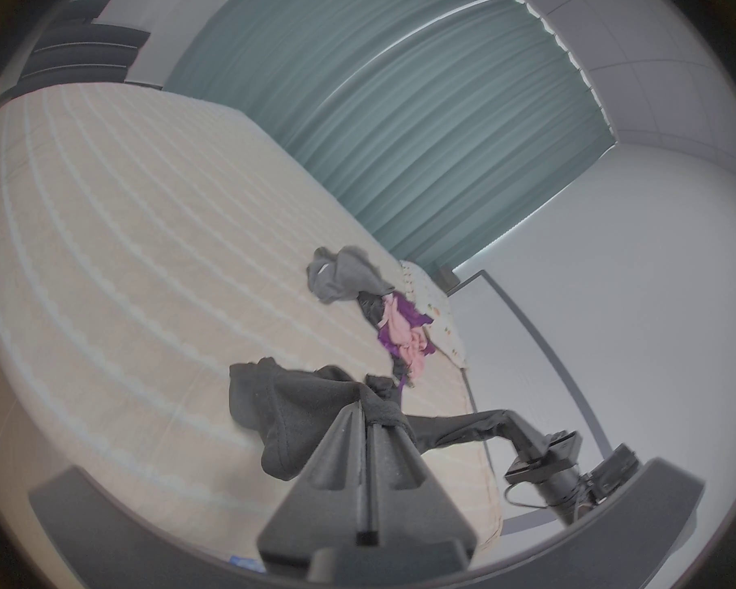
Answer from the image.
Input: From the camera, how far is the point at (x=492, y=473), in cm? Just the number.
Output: 55.3
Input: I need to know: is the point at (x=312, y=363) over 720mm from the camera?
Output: No.
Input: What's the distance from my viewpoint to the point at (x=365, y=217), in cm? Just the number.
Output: 163.7
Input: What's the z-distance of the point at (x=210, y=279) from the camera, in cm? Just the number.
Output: 29.7
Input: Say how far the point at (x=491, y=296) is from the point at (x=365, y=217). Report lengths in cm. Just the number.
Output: 110.2
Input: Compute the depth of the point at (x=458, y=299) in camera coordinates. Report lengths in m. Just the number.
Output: 1.428
